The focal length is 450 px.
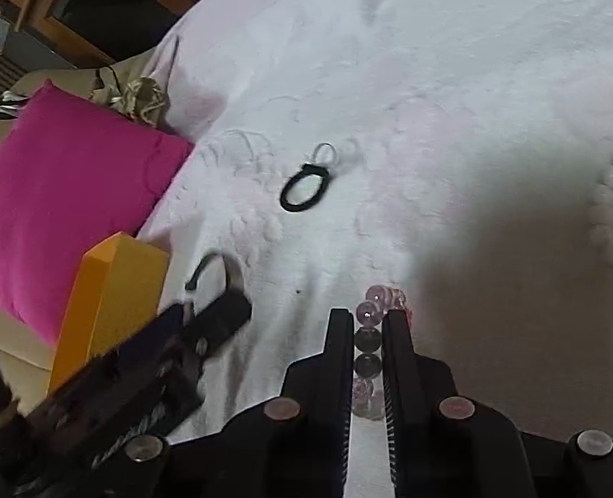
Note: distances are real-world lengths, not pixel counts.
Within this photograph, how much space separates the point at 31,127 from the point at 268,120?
0.47m

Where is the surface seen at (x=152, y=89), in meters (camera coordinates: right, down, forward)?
(-0.255, -0.249, 0.660)

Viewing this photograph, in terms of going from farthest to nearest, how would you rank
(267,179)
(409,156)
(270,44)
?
(270,44), (267,179), (409,156)

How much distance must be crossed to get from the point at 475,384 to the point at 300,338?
120 mm

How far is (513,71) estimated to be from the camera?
21.1cm

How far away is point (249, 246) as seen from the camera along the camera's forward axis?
1.158ft

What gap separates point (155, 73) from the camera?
66.1 cm

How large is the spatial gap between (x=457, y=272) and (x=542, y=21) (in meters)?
0.16

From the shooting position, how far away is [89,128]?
622mm

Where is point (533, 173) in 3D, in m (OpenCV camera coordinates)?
(0.103, -0.033, 0.182)

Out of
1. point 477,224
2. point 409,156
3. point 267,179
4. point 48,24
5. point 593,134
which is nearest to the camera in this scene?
point 593,134

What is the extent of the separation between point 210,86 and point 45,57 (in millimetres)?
4359

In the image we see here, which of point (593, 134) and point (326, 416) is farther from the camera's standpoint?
point (593, 134)

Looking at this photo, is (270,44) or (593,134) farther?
(270,44)

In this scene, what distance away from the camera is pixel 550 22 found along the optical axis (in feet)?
0.66

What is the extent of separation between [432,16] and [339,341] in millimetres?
291

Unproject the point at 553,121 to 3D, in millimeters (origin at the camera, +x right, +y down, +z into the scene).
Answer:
(116, -59, 181)

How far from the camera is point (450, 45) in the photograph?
263mm

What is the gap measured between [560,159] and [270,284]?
0.21m

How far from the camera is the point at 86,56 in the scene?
103.1 cm

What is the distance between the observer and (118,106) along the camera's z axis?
0.70m

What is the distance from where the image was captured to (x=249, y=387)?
28.0 cm

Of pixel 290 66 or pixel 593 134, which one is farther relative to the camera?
pixel 290 66
